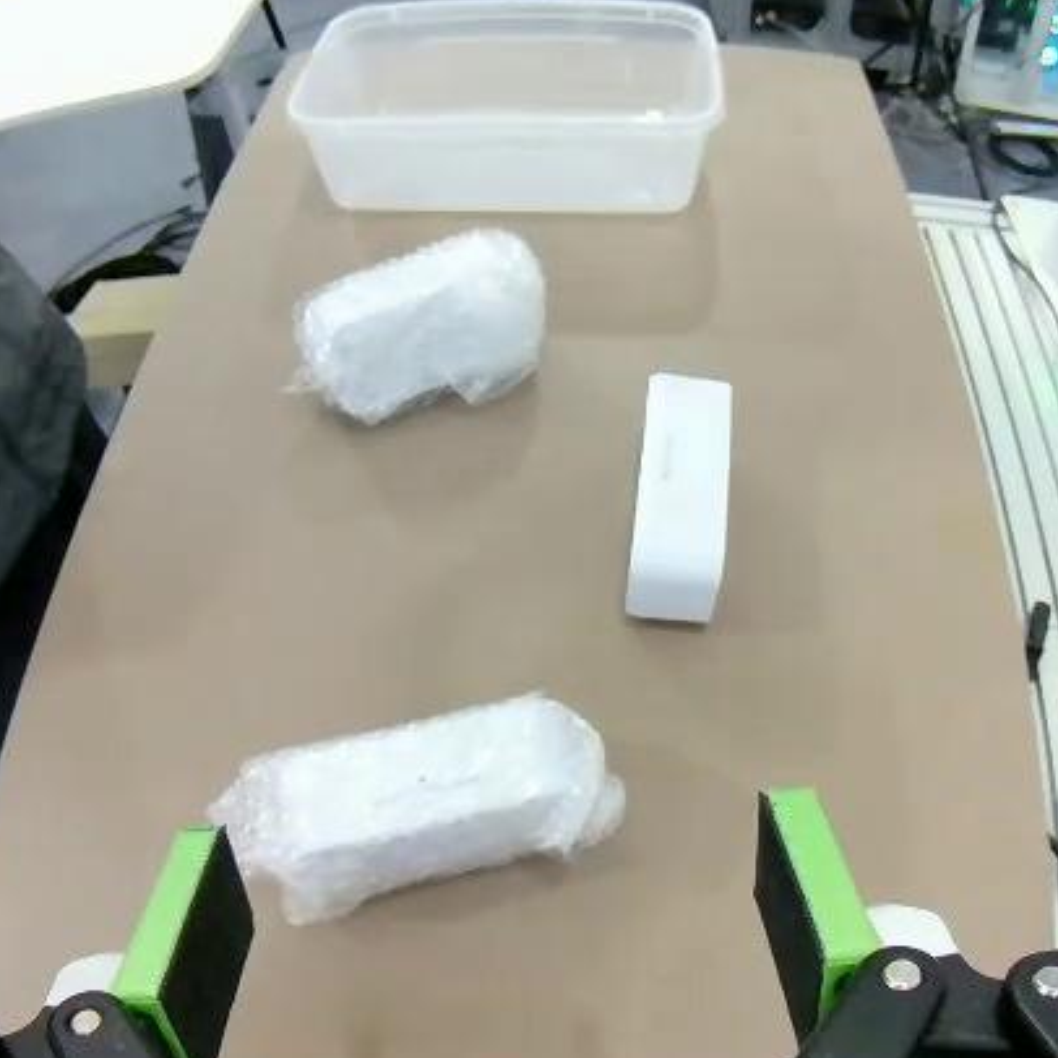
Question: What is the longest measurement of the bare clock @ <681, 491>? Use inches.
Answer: 5.5 in

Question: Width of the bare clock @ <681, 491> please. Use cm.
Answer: 4.7 cm

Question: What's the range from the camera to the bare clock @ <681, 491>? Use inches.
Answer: 19.0 in

